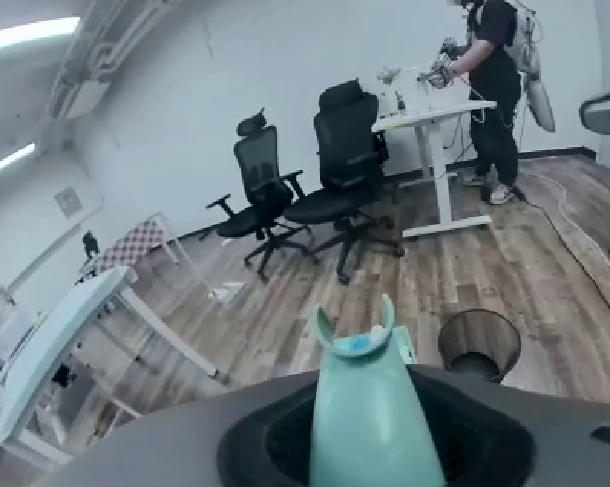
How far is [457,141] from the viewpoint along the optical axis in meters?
1.910

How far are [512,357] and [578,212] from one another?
1399mm

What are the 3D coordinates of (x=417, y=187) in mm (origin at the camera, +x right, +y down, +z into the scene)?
(1079, -569, 2052)

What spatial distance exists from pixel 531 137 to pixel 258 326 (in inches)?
118.87

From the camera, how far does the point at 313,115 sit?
236.4 centimetres

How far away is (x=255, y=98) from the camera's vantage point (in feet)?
8.129

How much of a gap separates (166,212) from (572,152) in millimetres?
5927

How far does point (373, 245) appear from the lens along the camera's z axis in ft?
5.145

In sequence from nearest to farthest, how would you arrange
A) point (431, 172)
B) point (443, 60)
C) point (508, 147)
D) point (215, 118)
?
1. point (443, 60)
2. point (508, 147)
3. point (431, 172)
4. point (215, 118)

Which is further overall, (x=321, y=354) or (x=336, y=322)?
(x=336, y=322)

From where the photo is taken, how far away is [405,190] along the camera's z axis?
2.098m

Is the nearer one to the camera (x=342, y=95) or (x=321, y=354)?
(x=321, y=354)

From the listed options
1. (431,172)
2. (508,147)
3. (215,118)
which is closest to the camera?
(508,147)

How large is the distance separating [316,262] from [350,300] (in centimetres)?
52.9

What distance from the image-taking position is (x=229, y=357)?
1315mm

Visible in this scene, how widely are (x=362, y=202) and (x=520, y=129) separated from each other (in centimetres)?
206.2

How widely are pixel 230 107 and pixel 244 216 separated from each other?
1655mm

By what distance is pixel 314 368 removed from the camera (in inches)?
39.01

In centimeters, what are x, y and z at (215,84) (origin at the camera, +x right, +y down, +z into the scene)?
(-115.5, -186.5, 253.7)

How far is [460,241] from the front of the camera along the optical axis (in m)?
1.191

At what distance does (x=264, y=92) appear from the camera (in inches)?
94.66

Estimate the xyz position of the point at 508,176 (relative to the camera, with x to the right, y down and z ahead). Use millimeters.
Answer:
(1440, -524, 1237)

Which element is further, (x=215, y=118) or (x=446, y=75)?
(x=215, y=118)
